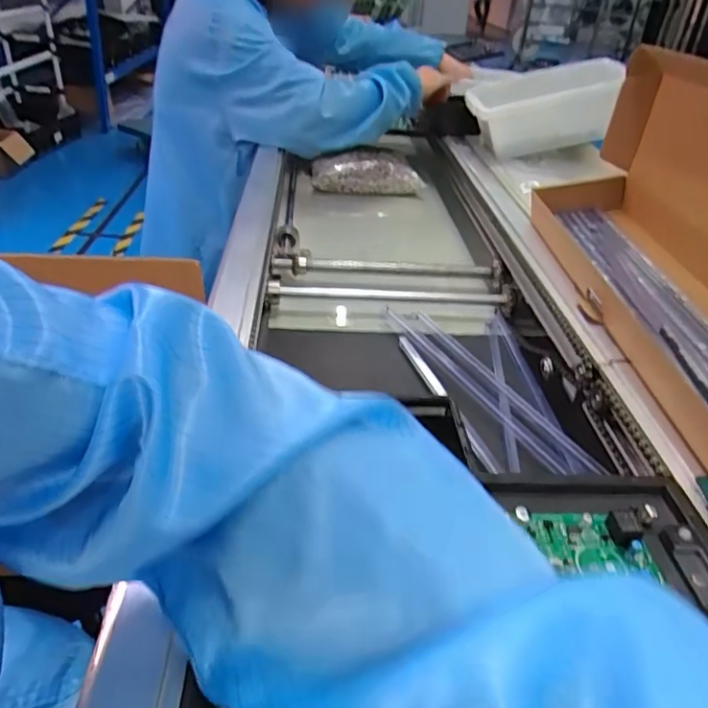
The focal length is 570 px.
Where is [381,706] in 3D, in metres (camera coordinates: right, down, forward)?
(0.009, 0.120, 0.193)

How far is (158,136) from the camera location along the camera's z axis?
124.3cm

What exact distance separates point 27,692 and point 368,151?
1068 millimetres

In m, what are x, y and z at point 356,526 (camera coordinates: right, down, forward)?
(0.001, 0.071, 0.234)

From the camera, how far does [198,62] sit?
101.0 centimetres

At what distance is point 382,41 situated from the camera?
1.29 m

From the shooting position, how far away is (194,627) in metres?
0.27

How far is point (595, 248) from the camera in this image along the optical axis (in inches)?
28.25

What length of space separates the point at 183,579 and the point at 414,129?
1.12 meters

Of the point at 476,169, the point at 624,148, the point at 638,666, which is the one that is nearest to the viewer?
the point at 638,666

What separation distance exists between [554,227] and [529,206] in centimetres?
6.7

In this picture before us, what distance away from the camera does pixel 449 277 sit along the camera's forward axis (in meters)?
0.85

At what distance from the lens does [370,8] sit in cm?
226.5

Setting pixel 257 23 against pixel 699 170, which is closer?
pixel 699 170

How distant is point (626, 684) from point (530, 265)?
0.62 metres

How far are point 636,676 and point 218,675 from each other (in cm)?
16.9

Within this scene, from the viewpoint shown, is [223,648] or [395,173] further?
[395,173]

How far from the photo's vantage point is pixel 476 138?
3.781ft

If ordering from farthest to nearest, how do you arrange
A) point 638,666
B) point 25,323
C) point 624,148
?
point 624,148, point 25,323, point 638,666

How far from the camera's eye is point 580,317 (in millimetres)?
610

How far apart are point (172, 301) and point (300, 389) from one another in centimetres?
6.8

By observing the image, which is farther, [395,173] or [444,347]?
[395,173]

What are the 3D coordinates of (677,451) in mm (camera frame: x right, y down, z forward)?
(252, 76, 443)
